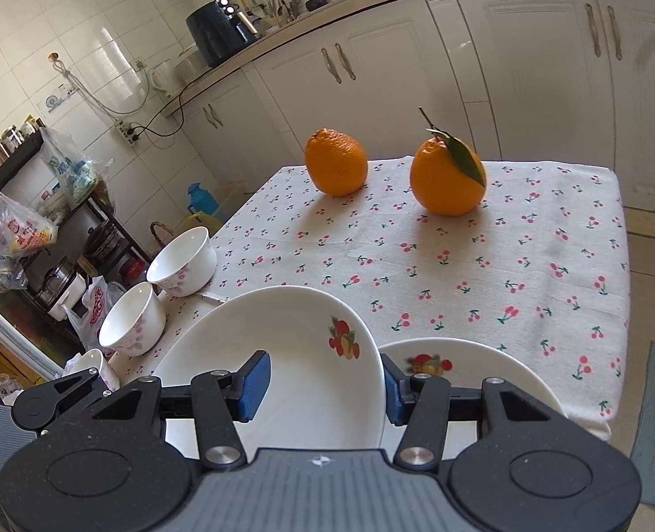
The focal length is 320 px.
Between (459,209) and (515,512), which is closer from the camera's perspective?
(515,512)

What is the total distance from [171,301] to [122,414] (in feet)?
1.353

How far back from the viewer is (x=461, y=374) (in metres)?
0.182

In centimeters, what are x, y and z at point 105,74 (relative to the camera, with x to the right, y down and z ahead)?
(-124.9, -111.9, 132.2)

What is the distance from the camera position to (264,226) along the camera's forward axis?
0.477 metres

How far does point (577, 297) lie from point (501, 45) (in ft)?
2.569

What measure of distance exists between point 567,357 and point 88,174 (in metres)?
1.506

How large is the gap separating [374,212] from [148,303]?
0.977ft

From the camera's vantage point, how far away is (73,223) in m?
1.368

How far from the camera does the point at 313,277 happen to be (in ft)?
1.146

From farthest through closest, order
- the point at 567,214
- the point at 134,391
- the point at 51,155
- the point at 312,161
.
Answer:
the point at 51,155 → the point at 312,161 → the point at 567,214 → the point at 134,391

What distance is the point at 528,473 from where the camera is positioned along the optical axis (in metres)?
0.043

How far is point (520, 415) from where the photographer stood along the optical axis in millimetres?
70

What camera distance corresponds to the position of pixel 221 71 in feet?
3.917

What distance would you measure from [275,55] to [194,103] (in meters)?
0.680

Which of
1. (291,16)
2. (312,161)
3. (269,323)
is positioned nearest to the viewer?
(269,323)

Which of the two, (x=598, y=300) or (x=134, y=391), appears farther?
(x=598, y=300)

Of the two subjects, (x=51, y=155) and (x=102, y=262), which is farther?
(x=102, y=262)

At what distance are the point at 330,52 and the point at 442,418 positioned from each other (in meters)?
1.142

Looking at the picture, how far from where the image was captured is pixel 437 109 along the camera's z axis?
0.903 meters

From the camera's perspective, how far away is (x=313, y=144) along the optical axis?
1.318 feet

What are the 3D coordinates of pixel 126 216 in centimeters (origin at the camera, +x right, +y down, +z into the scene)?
(-112.3, -29.3, 159.3)

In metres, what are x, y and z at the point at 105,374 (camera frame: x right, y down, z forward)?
(-0.273, 0.130, 0.322)
